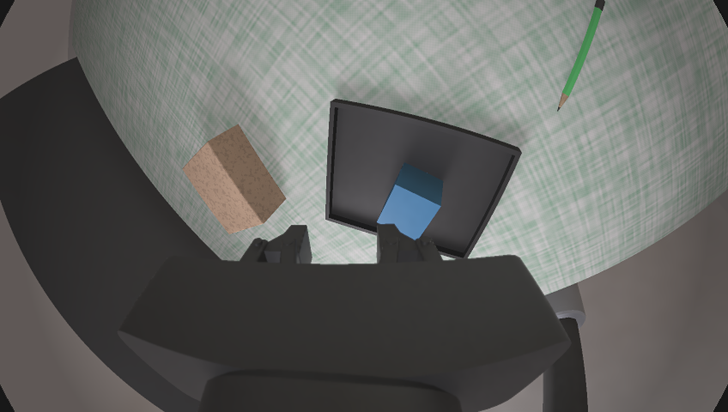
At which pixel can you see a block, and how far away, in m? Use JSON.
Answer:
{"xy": [412, 201], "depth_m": 0.193}

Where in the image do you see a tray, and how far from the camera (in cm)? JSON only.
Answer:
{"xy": [425, 147], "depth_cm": 20.5}

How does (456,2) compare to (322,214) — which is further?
(322,214)

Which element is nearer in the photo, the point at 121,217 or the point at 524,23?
the point at 524,23

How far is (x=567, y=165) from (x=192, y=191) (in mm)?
515

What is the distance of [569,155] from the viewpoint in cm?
16.4

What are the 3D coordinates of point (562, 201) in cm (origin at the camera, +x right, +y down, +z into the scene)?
(18.9, -0.4, 18.8)

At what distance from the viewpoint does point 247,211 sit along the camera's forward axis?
256 mm

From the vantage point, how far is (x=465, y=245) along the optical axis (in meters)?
0.251

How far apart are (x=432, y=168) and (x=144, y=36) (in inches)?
17.25

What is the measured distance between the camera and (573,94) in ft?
0.444

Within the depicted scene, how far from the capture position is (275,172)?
278 millimetres

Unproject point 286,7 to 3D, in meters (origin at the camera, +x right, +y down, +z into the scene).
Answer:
(-0.067, -0.172, 0.164)

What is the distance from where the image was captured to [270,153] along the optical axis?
0.866 ft

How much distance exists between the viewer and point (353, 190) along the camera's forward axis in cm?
25.6

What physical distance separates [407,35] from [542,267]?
278 millimetres

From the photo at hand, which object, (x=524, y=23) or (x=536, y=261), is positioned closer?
(x=524, y=23)

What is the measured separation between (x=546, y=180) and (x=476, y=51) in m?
0.127

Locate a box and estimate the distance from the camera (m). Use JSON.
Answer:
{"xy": [233, 181], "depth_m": 0.236}

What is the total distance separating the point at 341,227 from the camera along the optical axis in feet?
0.975

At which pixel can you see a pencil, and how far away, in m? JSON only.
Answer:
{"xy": [582, 51], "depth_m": 0.110}
